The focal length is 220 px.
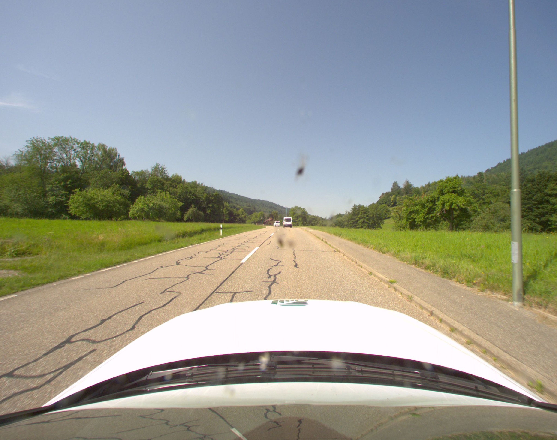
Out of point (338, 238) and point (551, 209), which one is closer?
point (338, 238)

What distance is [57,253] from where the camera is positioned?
893 centimetres

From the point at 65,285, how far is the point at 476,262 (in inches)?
374

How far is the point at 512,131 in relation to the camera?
349 centimetres

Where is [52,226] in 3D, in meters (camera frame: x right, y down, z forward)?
(-13.30, 0.35, 13.78)

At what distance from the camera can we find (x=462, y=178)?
24.3 meters

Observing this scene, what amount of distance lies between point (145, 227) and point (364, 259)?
570 inches

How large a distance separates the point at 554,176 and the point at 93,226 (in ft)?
257

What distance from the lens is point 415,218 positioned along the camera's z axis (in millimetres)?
27910

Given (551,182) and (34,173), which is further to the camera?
(34,173)

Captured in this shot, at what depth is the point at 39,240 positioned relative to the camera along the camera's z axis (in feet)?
32.2

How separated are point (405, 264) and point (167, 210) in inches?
1617

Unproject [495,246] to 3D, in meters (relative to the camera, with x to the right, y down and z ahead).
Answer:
(6.53, 0.78, 6.51)

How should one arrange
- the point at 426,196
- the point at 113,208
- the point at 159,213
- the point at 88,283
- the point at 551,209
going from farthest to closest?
the point at 551,209 > the point at 159,213 > the point at 113,208 > the point at 426,196 > the point at 88,283

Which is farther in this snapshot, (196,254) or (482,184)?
(482,184)

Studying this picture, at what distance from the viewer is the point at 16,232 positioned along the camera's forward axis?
10987mm

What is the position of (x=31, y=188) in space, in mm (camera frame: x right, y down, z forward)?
(-64695, -8181, 61191)

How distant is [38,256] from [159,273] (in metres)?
4.95

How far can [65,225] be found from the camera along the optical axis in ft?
47.7

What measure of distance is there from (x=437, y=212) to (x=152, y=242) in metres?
29.3

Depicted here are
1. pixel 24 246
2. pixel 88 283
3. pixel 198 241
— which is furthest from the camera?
pixel 198 241

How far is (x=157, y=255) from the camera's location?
9363 millimetres

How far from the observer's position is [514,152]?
355 centimetres
